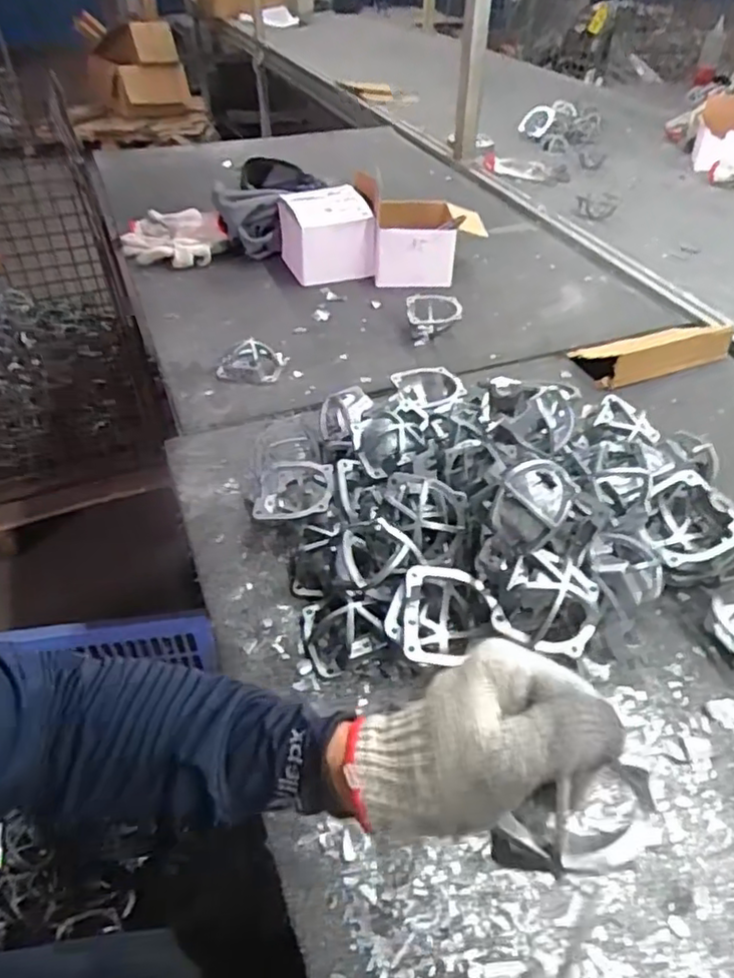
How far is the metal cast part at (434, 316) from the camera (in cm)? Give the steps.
Endpoints: (406, 314), (462, 314)
Physical size ≈ 8.6 cm
Apparent size = 462 - 406 = 56 px
Focal length ≈ 650 px
Depth = focal length × physical size / apparent size = 650 × 8.6 / 56 = 99.8 cm
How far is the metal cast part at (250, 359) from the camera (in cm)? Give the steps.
Endpoints: (218, 365), (285, 364)
Physical size ≈ 9.3 cm
Apparent size = √((285 - 218)² + (365 - 364)²) = 67 px
Depth = focal length × physical size / apparent size = 650 × 9.3 / 67 = 90.2 cm
